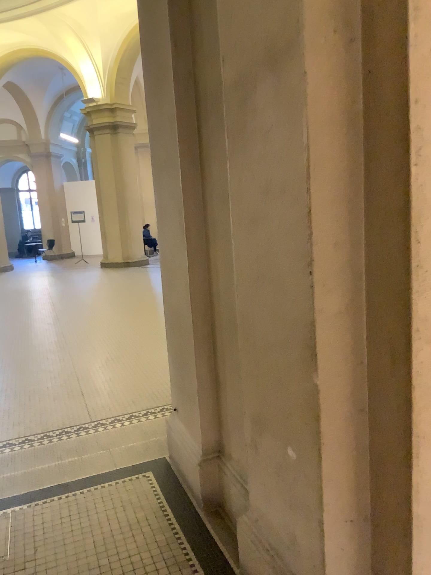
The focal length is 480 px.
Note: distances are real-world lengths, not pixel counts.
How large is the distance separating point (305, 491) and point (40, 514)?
163 centimetres

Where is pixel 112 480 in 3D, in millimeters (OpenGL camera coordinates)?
(-583, -1137, -2723)

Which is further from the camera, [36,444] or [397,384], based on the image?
[36,444]

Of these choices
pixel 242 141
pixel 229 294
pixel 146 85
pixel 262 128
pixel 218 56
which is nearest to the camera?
pixel 262 128

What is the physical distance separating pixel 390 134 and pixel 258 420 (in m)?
1.09

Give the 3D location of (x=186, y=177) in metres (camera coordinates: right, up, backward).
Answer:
(-0.13, 0.49, -2.28)

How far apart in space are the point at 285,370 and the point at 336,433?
9.5 inches

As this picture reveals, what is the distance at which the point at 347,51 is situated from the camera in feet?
4.12

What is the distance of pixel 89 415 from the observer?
364cm

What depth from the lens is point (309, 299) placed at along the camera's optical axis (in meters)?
1.35

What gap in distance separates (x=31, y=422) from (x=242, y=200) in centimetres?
278

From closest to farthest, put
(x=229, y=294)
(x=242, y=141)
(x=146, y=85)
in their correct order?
(x=242, y=141)
(x=229, y=294)
(x=146, y=85)

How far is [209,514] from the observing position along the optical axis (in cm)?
240

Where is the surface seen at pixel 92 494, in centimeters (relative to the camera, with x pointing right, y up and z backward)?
(-67, -116, -261)

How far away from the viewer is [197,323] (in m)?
2.35

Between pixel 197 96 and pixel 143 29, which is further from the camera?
pixel 143 29

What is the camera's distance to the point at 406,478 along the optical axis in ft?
4.26

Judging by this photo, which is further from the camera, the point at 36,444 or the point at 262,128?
the point at 36,444

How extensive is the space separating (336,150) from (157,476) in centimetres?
217

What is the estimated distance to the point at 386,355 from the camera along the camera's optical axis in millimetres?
1304

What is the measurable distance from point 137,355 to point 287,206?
12.7 feet

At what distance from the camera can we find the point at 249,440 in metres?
1.88

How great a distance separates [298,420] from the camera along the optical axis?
148 cm
